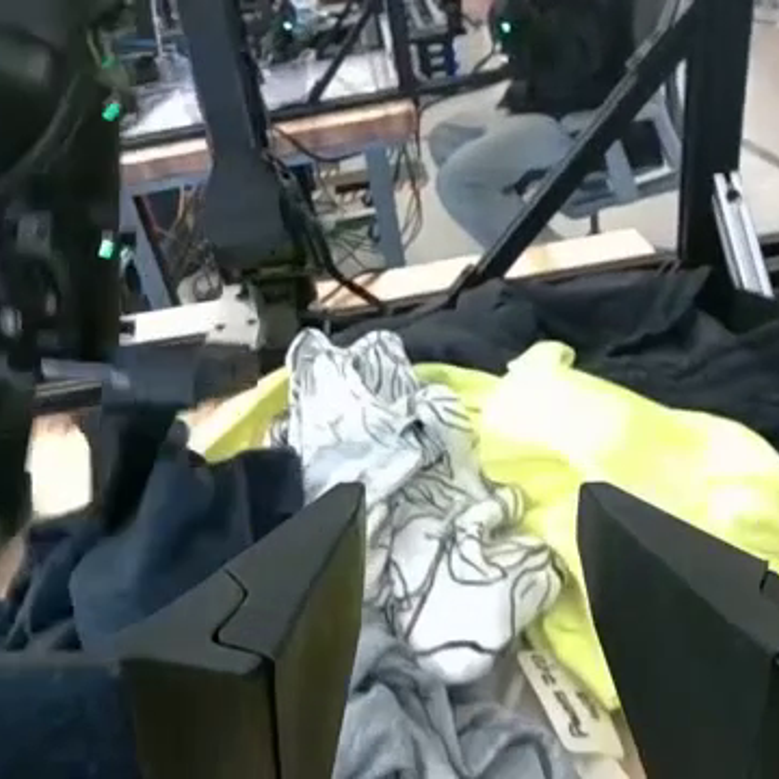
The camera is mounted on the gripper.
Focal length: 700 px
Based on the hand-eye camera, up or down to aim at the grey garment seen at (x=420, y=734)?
down
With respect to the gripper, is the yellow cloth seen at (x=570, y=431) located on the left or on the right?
right
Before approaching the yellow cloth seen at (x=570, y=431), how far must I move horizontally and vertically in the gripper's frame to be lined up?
60 millimetres to the right, then 73 millimetres down
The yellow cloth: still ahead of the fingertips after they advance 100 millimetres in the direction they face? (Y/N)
Y
